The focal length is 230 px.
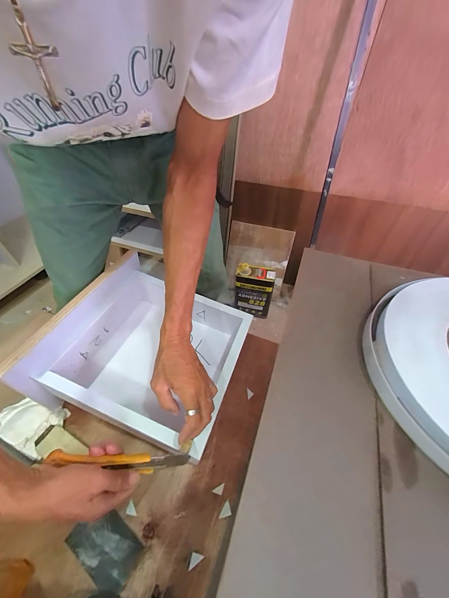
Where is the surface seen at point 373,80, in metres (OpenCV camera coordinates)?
(0.428, -0.627, 0.656)

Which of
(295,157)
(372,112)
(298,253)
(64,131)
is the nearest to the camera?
(64,131)

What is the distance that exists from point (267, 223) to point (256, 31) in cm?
94.3

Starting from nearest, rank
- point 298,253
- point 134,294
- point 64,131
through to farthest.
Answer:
point 64,131 → point 134,294 → point 298,253

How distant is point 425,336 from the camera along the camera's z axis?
0.917 feet

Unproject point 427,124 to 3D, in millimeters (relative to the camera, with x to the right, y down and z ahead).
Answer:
(615, -530, 691)

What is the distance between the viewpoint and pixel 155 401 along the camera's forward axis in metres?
0.47

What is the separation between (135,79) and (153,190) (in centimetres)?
30.0

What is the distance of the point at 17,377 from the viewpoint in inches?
15.35

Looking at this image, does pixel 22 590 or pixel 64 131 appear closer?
pixel 64 131

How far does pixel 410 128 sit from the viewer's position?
718 mm

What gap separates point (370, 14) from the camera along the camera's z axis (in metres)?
0.53

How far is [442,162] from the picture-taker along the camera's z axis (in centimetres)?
73.4

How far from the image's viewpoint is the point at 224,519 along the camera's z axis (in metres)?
0.39

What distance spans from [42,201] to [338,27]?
83.9cm

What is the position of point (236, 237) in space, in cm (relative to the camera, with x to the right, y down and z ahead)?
(6.1, -31.4, 117.1)

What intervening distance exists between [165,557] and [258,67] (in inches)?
25.69

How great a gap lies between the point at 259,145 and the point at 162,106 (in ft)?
2.60

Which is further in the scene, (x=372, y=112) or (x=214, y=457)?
(x=372, y=112)

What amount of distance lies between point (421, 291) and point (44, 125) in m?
0.48

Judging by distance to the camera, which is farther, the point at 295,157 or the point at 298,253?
the point at 298,253

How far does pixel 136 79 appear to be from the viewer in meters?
0.19

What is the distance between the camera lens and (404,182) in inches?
33.10
